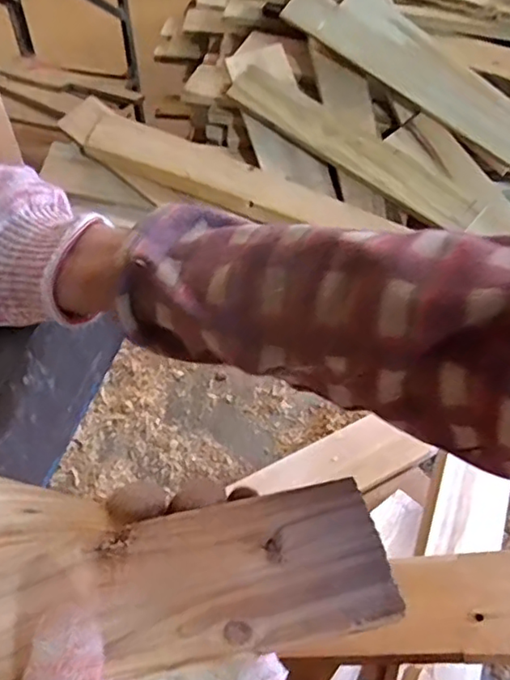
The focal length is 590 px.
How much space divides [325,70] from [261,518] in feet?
2.183

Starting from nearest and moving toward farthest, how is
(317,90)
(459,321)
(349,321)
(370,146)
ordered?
(459,321)
(349,321)
(370,146)
(317,90)

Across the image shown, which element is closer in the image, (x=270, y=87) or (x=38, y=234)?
(x=38, y=234)

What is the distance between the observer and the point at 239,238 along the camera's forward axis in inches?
11.50

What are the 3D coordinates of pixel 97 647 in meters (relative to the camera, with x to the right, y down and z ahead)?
(-0.057, 0.110, 0.206)

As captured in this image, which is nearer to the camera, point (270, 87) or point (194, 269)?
point (194, 269)

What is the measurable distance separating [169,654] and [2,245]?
23.9 cm

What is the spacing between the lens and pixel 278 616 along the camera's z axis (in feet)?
0.765

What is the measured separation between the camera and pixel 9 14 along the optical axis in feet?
6.101

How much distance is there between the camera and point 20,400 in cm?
36.5

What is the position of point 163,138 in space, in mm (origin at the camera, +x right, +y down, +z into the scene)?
(-113, -248, 723)

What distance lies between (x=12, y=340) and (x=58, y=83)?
174.8cm

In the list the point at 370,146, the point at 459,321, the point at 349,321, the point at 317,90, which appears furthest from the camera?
the point at 317,90

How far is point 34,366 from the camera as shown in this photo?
0.372 meters

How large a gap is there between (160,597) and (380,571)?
0.092m

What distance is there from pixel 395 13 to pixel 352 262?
2.118 feet

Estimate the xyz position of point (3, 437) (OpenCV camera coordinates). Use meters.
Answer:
(-0.157, 0.061, 0.358)

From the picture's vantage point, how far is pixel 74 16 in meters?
1.789

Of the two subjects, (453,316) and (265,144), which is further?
(265,144)

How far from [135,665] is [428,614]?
227 millimetres

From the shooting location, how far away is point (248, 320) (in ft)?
0.893

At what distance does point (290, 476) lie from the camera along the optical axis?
1.856 feet

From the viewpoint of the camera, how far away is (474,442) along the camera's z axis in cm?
26.0
